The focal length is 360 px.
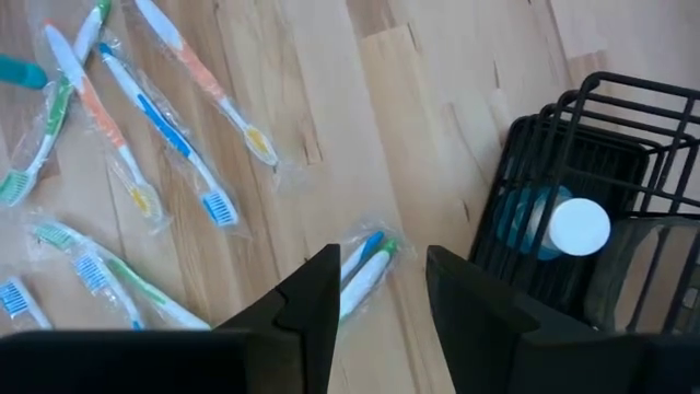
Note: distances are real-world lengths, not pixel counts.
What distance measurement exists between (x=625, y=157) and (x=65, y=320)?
42.6 centimetres

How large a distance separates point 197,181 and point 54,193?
13.0cm

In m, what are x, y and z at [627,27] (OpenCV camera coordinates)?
(0.178, -0.110, 0.228)

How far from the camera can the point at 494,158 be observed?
0.785 feet

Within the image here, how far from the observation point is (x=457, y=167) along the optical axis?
243 millimetres

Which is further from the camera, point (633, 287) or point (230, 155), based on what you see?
point (230, 155)

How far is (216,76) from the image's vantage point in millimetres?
271

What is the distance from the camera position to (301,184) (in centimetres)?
26.0

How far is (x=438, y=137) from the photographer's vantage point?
24.6cm

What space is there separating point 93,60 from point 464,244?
1.064 feet

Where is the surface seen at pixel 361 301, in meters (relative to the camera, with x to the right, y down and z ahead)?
(0.007, 0.072, 0.248)

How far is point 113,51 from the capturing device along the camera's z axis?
0.932ft

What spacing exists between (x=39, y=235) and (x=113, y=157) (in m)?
0.088

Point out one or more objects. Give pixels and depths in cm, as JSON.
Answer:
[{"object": "white-capped blue bottle", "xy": [563, 223], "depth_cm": 13.9}]

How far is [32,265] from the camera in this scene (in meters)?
0.295

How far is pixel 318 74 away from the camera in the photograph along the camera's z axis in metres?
0.259

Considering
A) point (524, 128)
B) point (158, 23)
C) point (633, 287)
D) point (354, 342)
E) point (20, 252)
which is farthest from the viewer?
point (20, 252)

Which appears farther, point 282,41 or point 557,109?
point 282,41
